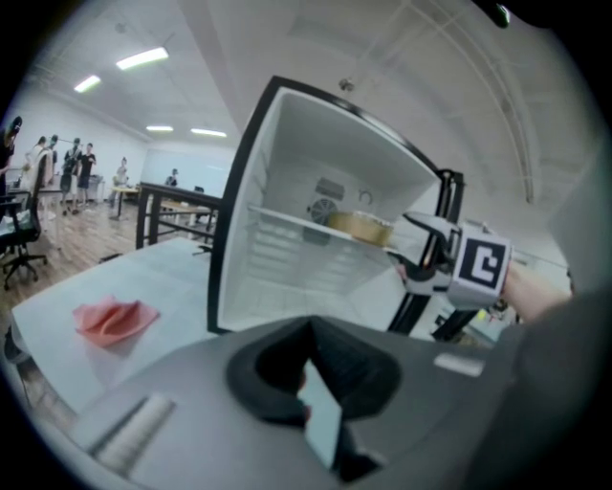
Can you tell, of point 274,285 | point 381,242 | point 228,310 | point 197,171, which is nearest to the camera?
point 228,310

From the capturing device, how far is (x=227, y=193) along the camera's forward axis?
17.1 cm

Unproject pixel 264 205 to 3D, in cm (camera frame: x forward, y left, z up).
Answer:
(37.1, 11.6, 11.1)

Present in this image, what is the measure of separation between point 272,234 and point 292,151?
225 mm

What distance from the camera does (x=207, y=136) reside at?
3015 millimetres

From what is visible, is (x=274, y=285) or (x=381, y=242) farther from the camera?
(x=274, y=285)

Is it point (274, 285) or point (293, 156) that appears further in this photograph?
point (274, 285)

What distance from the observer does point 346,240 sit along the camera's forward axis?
17.48 inches

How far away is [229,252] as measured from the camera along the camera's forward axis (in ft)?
0.614

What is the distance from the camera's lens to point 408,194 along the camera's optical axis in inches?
12.47

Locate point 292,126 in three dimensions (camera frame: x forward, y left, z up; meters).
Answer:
(0.225, 0.029, 0.226)

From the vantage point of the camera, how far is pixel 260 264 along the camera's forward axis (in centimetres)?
40.6

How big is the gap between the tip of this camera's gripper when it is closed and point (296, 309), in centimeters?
24.3

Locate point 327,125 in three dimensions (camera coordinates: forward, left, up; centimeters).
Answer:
(20.9, -3.5, 21.3)

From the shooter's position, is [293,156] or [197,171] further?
[197,171]

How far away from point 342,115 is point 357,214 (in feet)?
0.559

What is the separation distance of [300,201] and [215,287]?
0.296 m

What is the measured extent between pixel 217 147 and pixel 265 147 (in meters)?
4.725

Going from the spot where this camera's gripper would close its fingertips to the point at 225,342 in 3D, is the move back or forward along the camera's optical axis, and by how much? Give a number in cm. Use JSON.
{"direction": "back", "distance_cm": 5.4}

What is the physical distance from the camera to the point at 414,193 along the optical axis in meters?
0.299

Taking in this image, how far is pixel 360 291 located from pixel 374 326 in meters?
0.115

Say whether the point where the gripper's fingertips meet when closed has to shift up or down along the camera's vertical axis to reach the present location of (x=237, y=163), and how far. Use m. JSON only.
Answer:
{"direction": "up", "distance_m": 0.164}

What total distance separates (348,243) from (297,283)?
0.204m

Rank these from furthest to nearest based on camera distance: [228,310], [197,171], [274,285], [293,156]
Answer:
[197,171]
[274,285]
[293,156]
[228,310]

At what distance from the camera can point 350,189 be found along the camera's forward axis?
0.409m

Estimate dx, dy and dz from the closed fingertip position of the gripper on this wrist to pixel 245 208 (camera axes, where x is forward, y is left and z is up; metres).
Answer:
(0.095, 0.102, 0.112)

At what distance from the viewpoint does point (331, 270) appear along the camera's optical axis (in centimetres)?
45.7
